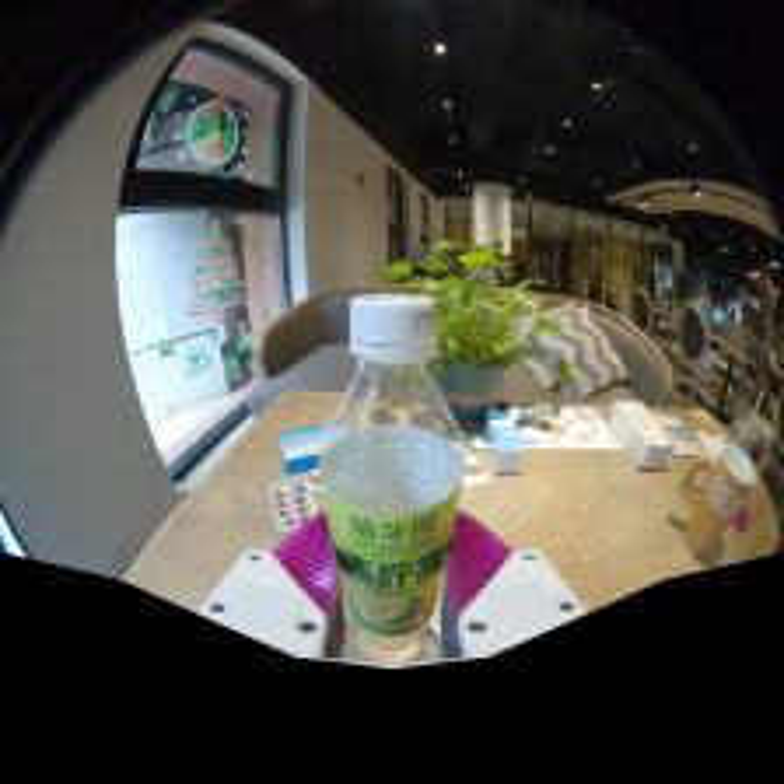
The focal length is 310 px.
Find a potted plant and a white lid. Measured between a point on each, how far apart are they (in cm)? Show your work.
Potted plant: pixel (477, 320), depth ≈ 42.7 cm
White lid: pixel (386, 327), depth ≈ 9.0 cm
Offset in the image plane ≈ 14.9 cm
Depth offset = 42.7 - 9.0 = 33.7 cm
Straight-line distance = √(offset in the image plane² + depth offset²) = √(14.9² + 33.7²) = 36.8 cm
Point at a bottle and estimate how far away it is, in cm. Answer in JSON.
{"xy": [390, 453], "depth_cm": 9.3}
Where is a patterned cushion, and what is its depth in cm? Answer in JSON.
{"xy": [593, 358], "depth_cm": 109.9}
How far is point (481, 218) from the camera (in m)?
4.402
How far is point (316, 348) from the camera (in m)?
1.520
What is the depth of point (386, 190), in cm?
308.2
